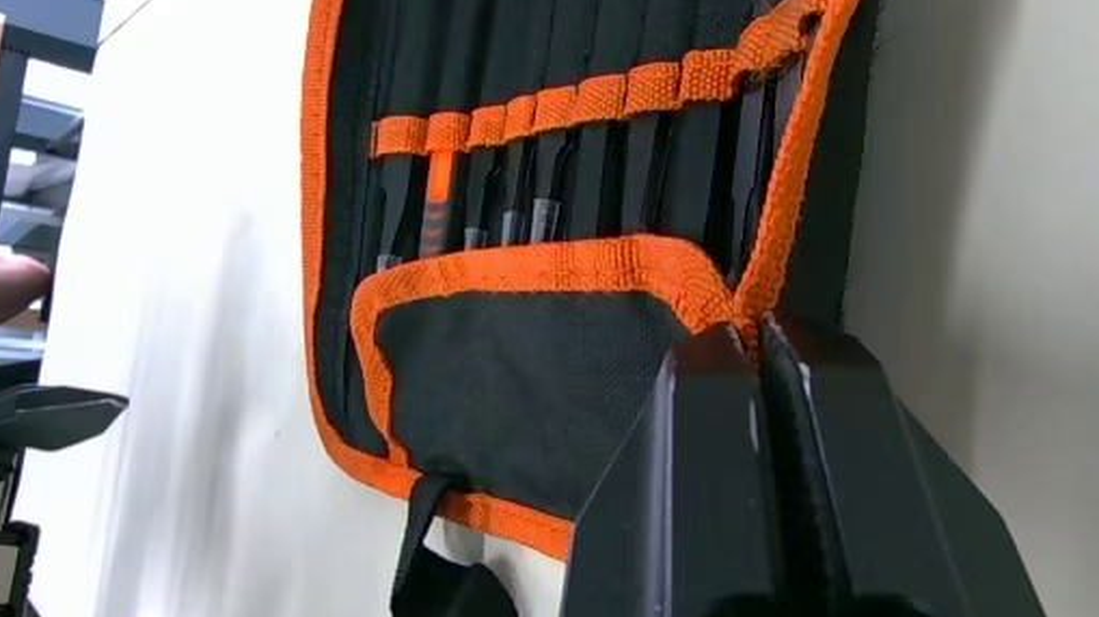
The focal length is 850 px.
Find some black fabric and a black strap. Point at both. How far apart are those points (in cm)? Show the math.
Black fabric: pixel (525, 387), depth ~ 17.4 cm
Black strap: pixel (452, 609), depth ~ 17.4 cm
Difference across the image ~ 4.8 cm
Depth difference = 17.4 - 17.4 = 0.0 cm
Distance = sqrt(difference across the image**2 + depth difference**2) = sqrt(4.8**2 + 0.0**2) = 4.8 cm
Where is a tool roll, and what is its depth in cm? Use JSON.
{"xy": [588, 76], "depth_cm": 17.7}
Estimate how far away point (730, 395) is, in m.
0.073
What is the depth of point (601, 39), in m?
0.176
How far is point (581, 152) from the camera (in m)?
0.175
